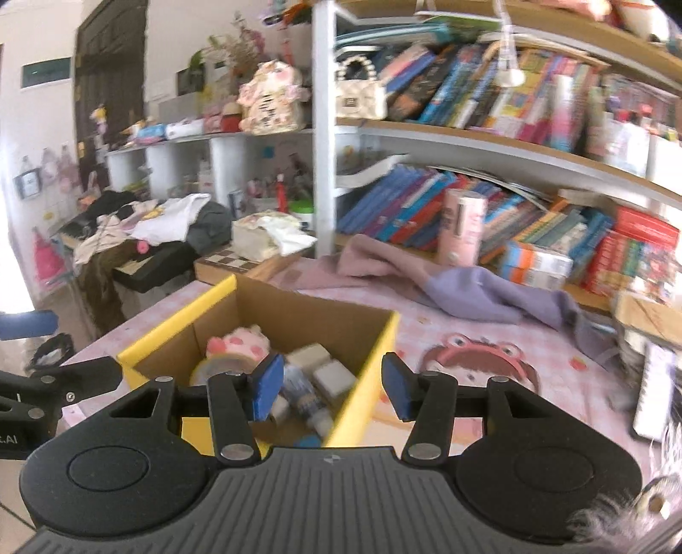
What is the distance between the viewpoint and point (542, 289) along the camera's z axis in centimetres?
51.4

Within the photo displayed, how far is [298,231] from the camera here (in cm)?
62.7

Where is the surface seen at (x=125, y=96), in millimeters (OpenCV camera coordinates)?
(-1123, -1029, 1252)

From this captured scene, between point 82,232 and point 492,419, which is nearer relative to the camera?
point 492,419

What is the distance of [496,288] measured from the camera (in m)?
0.52

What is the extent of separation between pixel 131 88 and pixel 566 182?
1919 millimetres

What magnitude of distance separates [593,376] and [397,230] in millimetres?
521

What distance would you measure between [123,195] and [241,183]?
430mm

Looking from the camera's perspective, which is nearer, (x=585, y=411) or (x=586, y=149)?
(x=585, y=411)

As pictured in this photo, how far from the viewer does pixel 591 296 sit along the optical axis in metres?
0.53

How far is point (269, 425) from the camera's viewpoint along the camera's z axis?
34.4cm

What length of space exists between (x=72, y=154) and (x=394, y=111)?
2.46 m

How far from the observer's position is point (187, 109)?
3.393 ft

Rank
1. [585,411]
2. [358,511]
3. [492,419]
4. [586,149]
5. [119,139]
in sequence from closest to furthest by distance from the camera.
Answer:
1. [358,511]
2. [492,419]
3. [585,411]
4. [586,149]
5. [119,139]

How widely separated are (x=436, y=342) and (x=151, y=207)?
0.86 meters

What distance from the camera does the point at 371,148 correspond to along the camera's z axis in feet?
2.77

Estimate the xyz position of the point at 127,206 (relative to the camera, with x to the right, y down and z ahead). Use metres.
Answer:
(-0.654, -0.251, 0.853)

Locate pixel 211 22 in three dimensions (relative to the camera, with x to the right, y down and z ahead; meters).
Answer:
(-0.469, -1.028, 0.866)

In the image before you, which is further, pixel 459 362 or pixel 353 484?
pixel 459 362

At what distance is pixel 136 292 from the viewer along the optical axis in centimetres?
67.4

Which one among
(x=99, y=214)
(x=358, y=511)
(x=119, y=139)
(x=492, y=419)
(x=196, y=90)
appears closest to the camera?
(x=358, y=511)

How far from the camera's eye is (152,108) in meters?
1.19

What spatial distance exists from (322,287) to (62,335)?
51.30 inches
